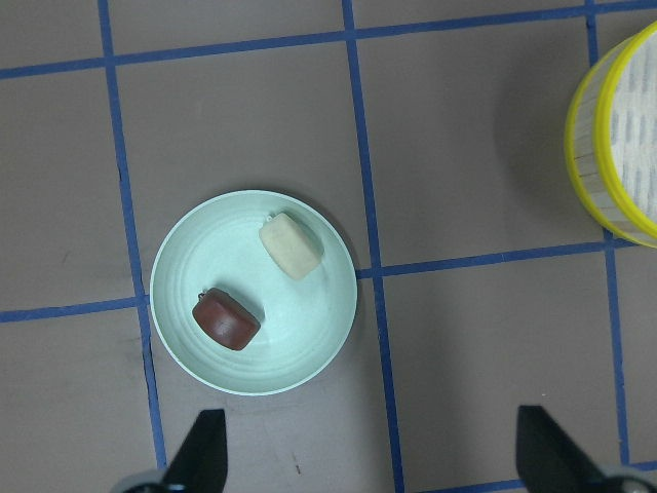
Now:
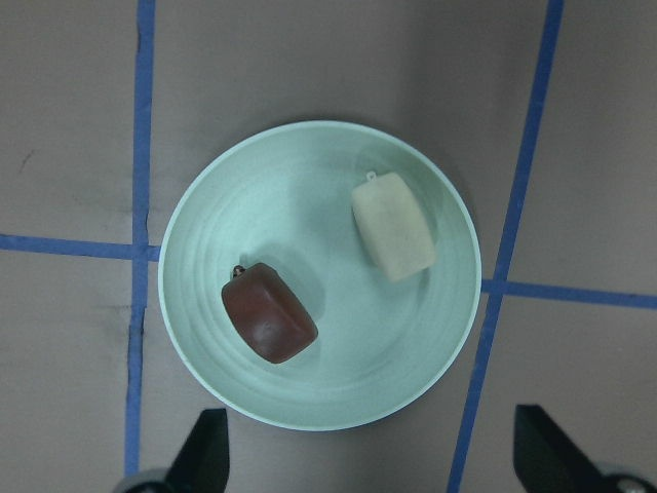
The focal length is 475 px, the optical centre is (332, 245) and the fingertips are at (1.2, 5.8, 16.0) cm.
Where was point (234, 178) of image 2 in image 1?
[188, 239]
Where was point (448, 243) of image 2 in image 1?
[330, 249]
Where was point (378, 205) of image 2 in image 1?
[274, 234]
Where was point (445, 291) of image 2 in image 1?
[338, 281]
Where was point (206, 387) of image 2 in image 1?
[200, 380]
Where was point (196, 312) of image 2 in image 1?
[182, 331]
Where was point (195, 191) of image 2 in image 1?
[163, 252]
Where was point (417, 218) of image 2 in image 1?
[299, 236]
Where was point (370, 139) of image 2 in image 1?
[262, 196]
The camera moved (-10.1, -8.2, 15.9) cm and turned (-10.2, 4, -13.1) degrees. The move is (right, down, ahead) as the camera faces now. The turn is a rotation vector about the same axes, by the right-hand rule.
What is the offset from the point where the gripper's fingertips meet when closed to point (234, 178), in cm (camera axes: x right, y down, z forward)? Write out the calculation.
In image 1: (188, 239)
Lens distortion: small
Corrected for the turn = (188, 239) rotated by (10.2, -4, 13.1) degrees = (162, 114)
Parallax in x = 162 - 234 = -72 px
Pixels from centre = 162 - 332 = -170 px
Depth = (focal length * move right - pixels from centre * move ahead) / parallax = (475 * (-10.1) - (-170) * 15.9) / (-72) = (-4797.5 - (-2703)) / (-72) = -2094.5 / (-72) = 29.1 cm
Right of the camera = (x - centre x) * depth / focal length = (234 - 332) * 29.1 / 475 = -6.0 cm
Down from the camera = (y - centre y) * depth / focal length = (178 - 245) * 29.1 / 475 = -4.1 cm
From the fingertips = (right, down, depth) - fingertips = (-6.0, -4.1, 29.1) - (1.2, 5.8, 16.0) = (-7.2, -9.9, 13.1) cm
If I closed now, would that point be between the fingertips? no
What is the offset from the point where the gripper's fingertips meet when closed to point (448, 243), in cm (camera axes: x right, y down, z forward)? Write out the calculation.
In image 1: (330, 249)
Lens distortion: small
Corrected for the turn = (330, 249) rotated by (10.2, -4, 13.1) degrees = (306, 160)
Parallax in x = 306 - 448 = -142 px
Pixels from centre = 306 - 332 = -26 px
Depth = (focal length * move right - pixels from centre * move ahead) / parallax = (475 * (-10.1) - (-26) * 15.9) / (-142) = (-4797.5 - (-413.4)) / (-142) = -4384.1 / (-142) = 30.9 cm
Right of the camera = (x - centre x) * depth / focal length = (448 - 332) * 30.9 / 475 = 7.5 cm
Down from the camera = (y - centre y) * depth / focal length = (243 - 245) * 30.9 / 475 = -0.1 cm
From the fingertips = (right, down, depth) - fingertips = (7.5, -0.1, 30.9) - (1.2, 5.8, 16.0) = (6.3, -5.9, 14.9) cm
If I closed now, would that point be between the fingertips? no
